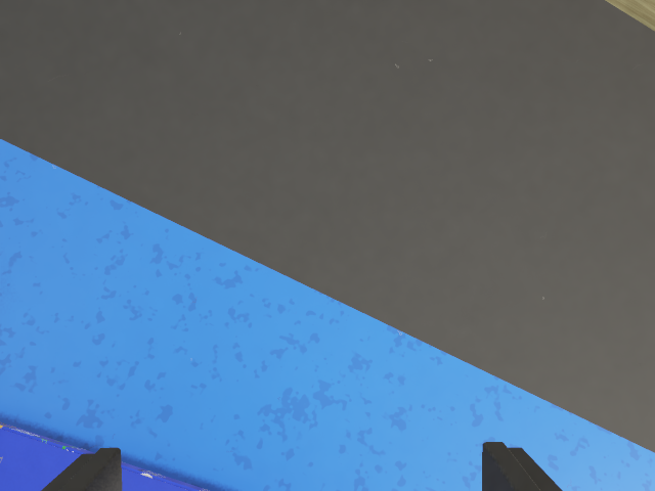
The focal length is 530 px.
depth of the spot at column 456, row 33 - 33.0cm
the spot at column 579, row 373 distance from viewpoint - 25.6cm
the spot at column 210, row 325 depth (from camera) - 24.2cm
